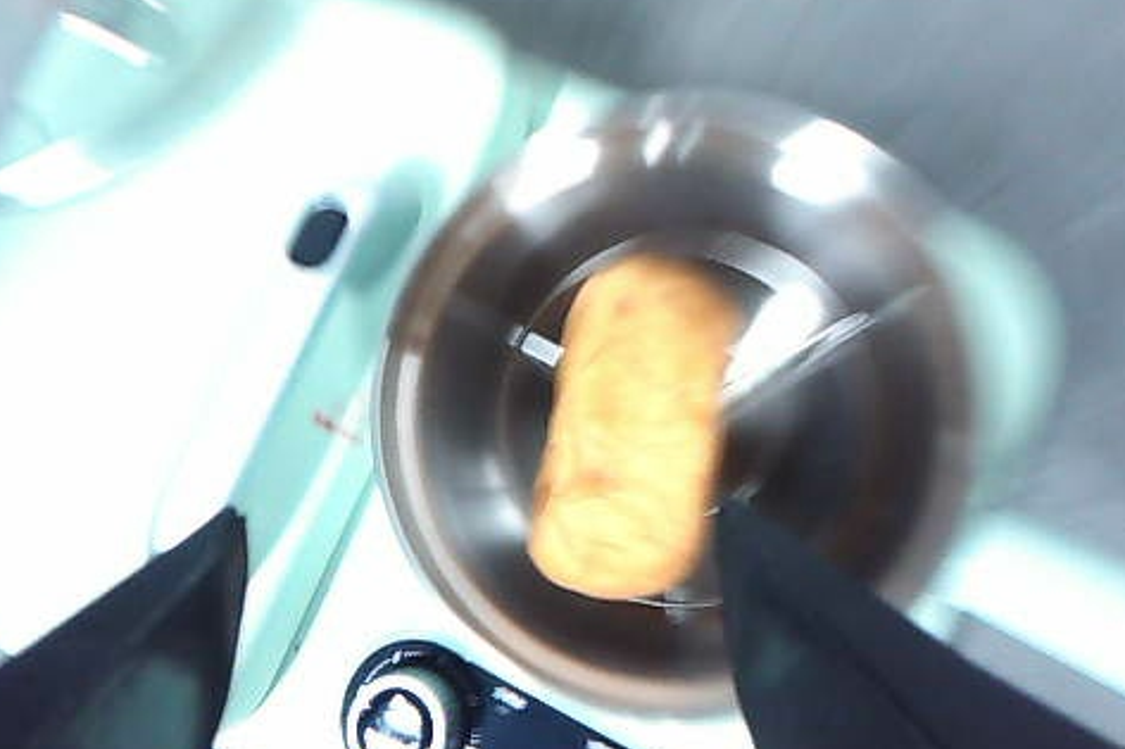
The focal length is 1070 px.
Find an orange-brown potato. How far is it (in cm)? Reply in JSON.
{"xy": [633, 436], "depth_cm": 26.8}
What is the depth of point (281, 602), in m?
0.344
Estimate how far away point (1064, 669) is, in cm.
35.5
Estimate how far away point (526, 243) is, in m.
0.285
